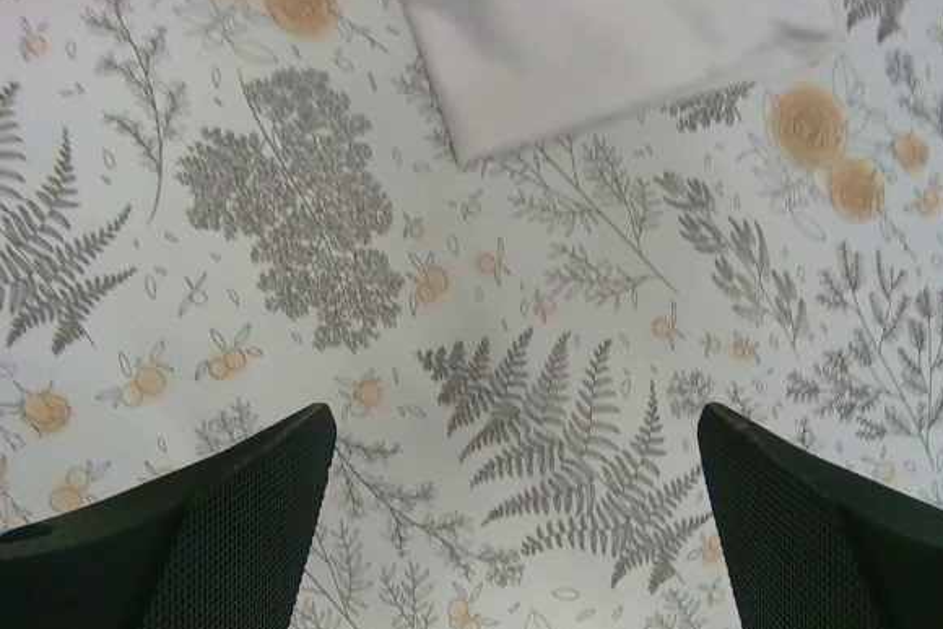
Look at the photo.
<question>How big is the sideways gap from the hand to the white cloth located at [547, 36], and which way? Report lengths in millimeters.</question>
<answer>Measured left/right from the fingertips, the white cloth located at [547, 36] sits 13 mm to the right.</answer>
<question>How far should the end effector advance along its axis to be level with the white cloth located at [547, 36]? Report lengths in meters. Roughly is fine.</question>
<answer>Along the tool axis, the white cloth located at [547, 36] sits beyond the tool tip by 0.22 m.</answer>
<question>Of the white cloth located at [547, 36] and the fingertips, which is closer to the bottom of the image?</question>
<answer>The fingertips are nearer the bottom of the image than the white cloth located at [547, 36].</answer>
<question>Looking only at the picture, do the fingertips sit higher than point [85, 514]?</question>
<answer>Yes.</answer>
